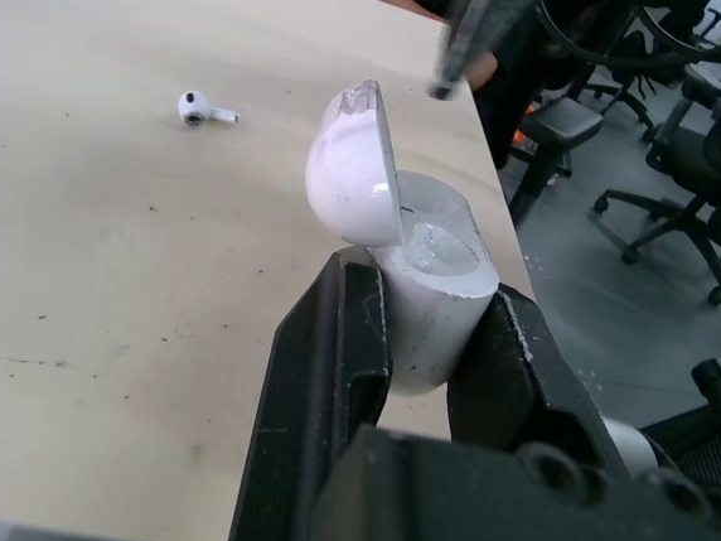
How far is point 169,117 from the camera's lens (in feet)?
0.90

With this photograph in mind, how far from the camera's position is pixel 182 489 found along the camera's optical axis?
0.14 meters

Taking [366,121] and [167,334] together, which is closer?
[366,121]

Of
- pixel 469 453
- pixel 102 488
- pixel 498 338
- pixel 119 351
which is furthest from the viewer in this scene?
pixel 119 351

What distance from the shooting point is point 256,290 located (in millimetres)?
195

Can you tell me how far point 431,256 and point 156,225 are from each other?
171 millimetres

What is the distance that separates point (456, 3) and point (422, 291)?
55 mm

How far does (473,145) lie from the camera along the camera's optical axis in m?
0.34

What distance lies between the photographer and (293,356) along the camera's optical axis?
6.7 cm

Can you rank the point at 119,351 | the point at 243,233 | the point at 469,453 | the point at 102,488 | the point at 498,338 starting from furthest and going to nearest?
1. the point at 243,233
2. the point at 119,351
3. the point at 102,488
4. the point at 498,338
5. the point at 469,453

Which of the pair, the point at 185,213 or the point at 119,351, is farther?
the point at 185,213

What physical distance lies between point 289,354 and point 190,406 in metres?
0.10

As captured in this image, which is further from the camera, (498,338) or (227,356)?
(227,356)

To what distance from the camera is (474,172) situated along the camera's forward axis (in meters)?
0.31

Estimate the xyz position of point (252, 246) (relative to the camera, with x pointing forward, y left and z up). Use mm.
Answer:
(214, 46, 10)

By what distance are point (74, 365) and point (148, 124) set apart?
0.15m

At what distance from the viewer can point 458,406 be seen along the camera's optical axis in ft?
0.26

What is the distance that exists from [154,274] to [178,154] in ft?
0.28

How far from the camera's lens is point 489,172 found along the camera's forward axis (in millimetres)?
319

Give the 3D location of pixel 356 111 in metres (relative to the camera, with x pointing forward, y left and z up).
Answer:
(0.076, 0.001, 0.024)

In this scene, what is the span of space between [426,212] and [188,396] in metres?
0.11

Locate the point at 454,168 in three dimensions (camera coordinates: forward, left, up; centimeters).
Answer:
(30.9, -5.9, 6.4)

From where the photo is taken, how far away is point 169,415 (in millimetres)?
151
